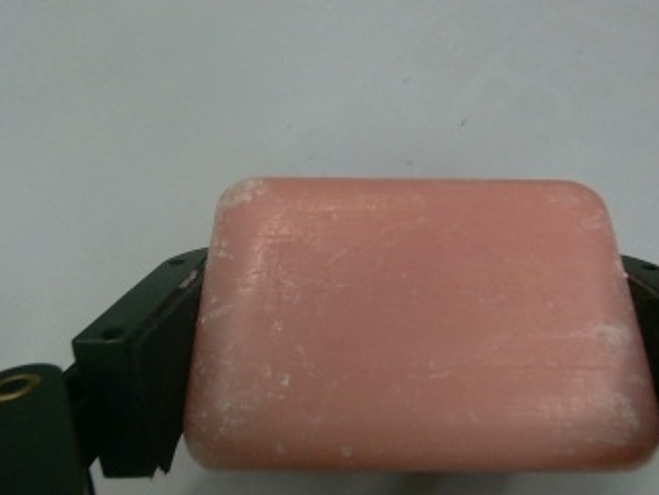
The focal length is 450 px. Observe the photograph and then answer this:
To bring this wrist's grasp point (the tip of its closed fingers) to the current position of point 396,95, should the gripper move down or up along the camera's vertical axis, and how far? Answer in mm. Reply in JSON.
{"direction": "up", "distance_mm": 60}

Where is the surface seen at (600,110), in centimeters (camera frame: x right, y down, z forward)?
(9.1, -4.6, 14.3)

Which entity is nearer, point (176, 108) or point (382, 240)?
point (382, 240)

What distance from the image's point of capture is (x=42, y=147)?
157 mm

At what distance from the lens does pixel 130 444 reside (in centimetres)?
6.8

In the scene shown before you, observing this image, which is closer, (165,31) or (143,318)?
(143,318)

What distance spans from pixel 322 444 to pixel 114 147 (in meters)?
0.130

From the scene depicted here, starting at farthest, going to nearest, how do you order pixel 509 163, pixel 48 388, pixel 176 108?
pixel 176 108
pixel 509 163
pixel 48 388

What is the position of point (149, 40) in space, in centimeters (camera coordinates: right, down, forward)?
(-6.9, -8.0, 17.6)

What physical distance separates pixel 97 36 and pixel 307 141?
10.1 cm

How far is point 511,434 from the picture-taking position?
0.207 ft

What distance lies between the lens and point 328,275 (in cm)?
7.5

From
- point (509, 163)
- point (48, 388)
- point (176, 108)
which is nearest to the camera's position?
point (48, 388)

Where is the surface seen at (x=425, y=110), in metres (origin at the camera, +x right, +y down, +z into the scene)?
(0.033, -0.046, 0.149)

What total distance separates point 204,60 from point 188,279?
0.116 m

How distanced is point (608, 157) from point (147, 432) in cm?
14.4

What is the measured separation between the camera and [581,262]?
7.3 cm

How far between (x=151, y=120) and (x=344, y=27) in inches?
3.12

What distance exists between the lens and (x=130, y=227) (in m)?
0.140

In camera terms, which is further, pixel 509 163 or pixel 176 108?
pixel 176 108

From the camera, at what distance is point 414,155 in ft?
0.465

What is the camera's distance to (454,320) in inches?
2.76

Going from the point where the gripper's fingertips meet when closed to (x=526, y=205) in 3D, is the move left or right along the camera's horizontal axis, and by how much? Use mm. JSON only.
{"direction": "right", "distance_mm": 18}

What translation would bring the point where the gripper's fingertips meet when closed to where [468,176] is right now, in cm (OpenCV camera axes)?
(2.6, -3.0, 2.4)

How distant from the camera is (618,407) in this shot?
0.063m

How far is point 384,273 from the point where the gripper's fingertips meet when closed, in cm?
3.9

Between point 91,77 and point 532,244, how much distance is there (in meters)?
0.167
